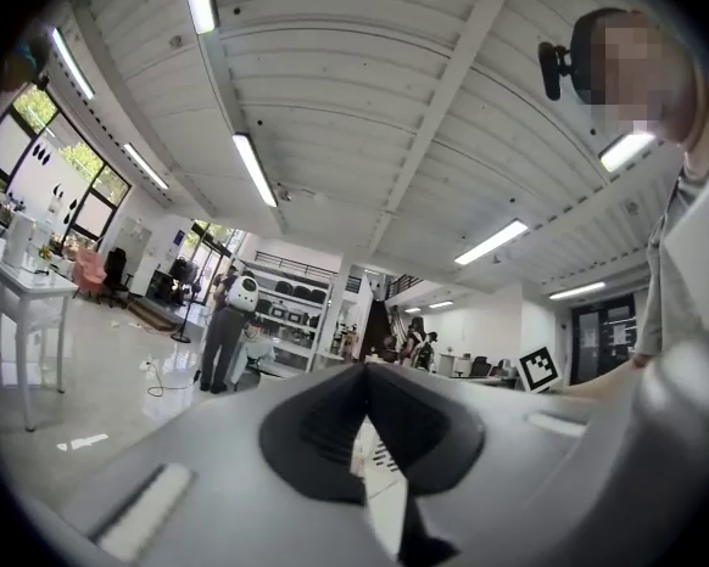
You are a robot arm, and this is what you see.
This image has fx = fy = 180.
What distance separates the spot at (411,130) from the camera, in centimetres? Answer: 131.4 cm.
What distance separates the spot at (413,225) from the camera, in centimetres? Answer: 271.3 cm.
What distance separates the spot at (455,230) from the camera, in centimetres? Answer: 250.2 cm.
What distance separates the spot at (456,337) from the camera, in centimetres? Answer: 496.7 cm.
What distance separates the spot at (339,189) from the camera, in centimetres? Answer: 233.7 cm.
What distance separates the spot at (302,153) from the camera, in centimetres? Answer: 185.6 cm.
